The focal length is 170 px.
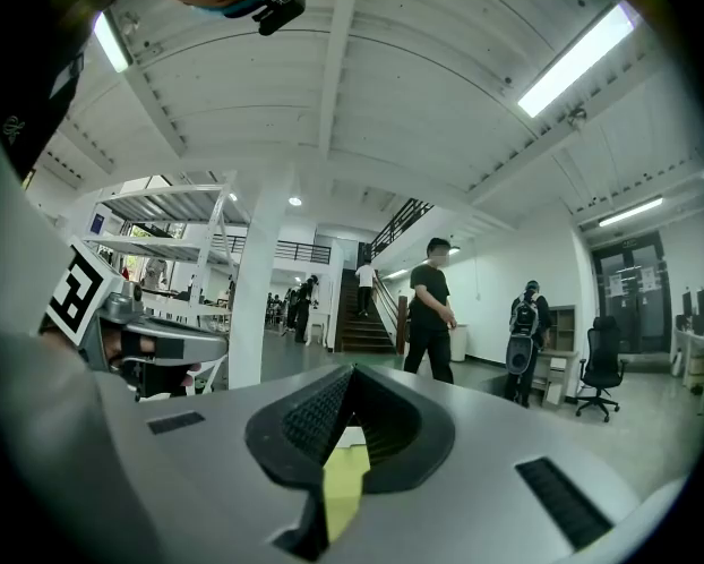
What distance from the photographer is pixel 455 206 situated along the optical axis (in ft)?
6.695

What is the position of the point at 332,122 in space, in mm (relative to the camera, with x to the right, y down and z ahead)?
(-183, -1443, 1211)

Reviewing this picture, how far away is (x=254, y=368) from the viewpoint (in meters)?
1.345

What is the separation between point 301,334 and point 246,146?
367.7 cm

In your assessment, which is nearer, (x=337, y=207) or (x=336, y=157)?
(x=336, y=157)

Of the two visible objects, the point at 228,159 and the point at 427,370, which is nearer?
the point at 228,159

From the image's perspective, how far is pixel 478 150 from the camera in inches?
51.50

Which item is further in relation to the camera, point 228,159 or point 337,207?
point 337,207

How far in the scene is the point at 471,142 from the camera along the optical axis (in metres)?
1.246

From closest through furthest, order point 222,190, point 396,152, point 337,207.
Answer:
1. point 222,190
2. point 396,152
3. point 337,207

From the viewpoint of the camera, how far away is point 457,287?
351.4 centimetres

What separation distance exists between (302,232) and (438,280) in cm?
689.3

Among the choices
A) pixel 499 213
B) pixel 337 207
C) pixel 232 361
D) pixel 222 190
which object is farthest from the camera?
pixel 337 207

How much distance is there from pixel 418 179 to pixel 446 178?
402mm

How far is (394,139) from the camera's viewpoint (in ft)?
4.765

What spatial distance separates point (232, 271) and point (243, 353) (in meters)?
0.706

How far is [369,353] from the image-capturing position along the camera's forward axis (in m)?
3.320

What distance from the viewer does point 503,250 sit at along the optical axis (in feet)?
8.061

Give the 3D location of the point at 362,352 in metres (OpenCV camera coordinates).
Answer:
(0.219, 1.459, 3.363)

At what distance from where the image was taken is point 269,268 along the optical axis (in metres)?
1.506

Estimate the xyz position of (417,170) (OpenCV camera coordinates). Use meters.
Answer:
(0.807, -1.390, 1.827)

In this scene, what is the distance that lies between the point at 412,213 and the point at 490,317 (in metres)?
2.873

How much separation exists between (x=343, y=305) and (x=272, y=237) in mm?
2253
